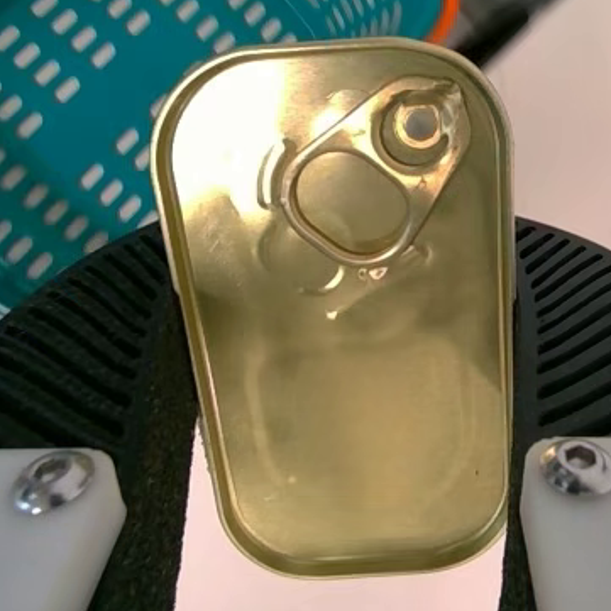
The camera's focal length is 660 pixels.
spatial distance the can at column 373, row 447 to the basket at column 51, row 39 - 49.3 centimeters
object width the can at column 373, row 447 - 5.2 centimeters
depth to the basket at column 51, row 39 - 49.2 centimeters
